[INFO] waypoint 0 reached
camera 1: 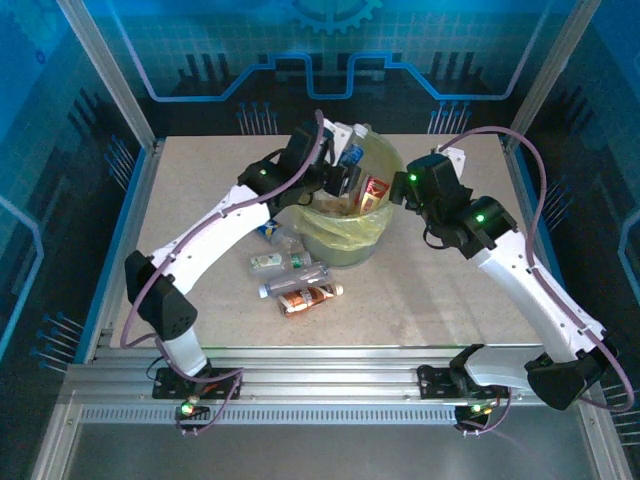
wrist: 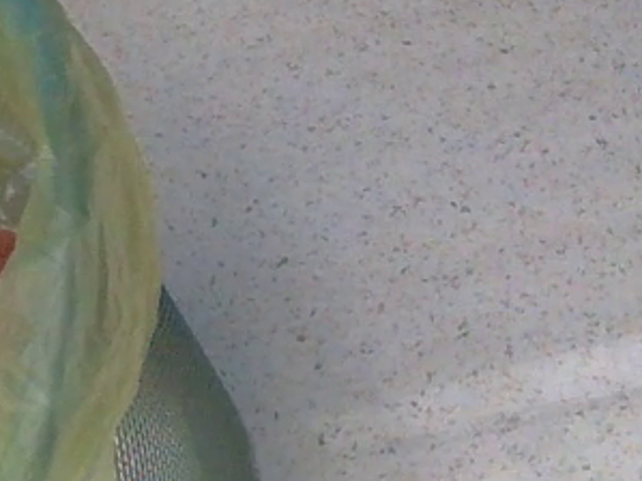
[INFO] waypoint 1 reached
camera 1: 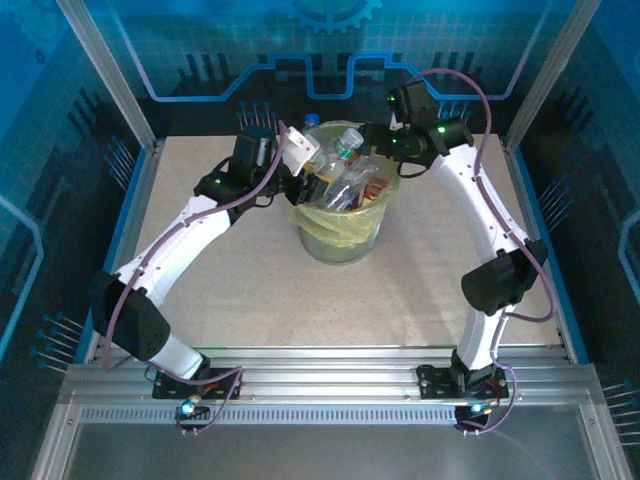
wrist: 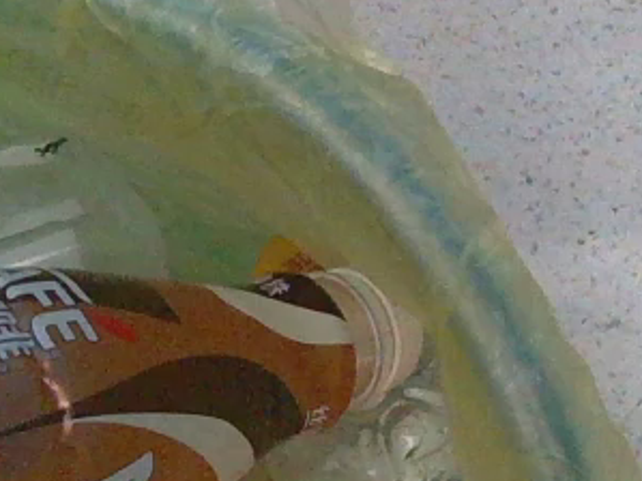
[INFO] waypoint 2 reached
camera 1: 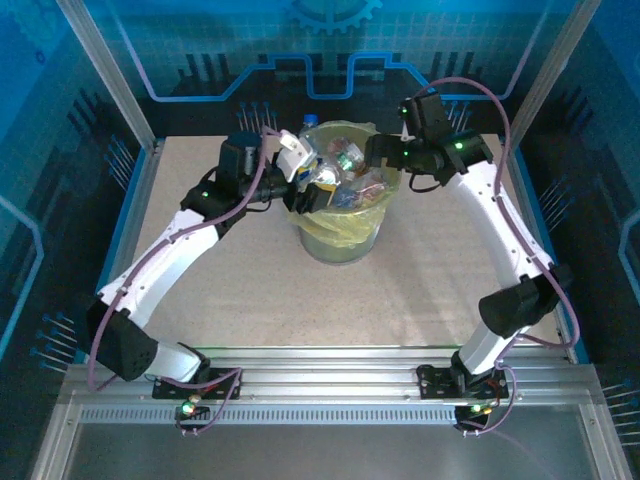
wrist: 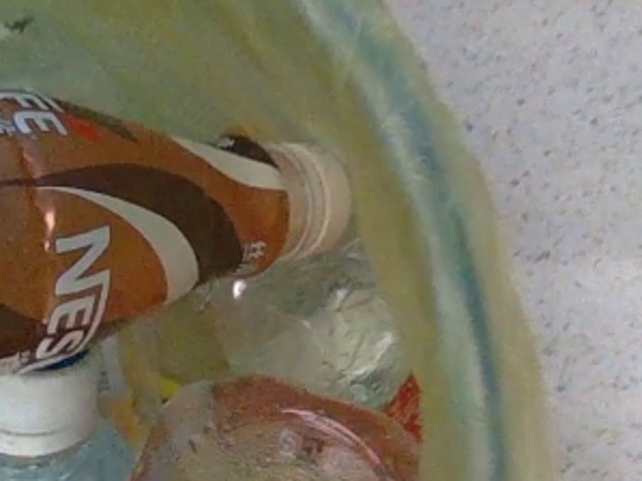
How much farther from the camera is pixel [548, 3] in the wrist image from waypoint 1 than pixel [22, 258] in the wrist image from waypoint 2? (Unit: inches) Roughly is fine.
10 in
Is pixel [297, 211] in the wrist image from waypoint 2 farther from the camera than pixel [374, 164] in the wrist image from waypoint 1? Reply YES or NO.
YES
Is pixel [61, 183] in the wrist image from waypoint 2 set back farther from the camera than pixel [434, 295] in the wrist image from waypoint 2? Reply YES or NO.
YES
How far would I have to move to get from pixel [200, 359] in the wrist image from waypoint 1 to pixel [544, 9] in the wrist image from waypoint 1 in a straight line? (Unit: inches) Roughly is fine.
~12 in
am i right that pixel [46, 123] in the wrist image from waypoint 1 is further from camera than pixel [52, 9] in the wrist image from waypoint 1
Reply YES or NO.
YES
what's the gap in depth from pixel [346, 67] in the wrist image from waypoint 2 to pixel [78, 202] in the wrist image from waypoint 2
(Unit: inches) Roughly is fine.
~1 in
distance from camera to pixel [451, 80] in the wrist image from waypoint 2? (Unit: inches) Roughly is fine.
~17 in
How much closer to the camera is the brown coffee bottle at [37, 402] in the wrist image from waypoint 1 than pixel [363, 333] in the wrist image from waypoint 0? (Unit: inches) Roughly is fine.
12 in
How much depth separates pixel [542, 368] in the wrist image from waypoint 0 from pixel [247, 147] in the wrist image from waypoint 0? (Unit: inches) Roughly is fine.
~3 in
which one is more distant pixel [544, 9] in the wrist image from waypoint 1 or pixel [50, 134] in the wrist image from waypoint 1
Pixel [544, 9] in the wrist image from waypoint 1
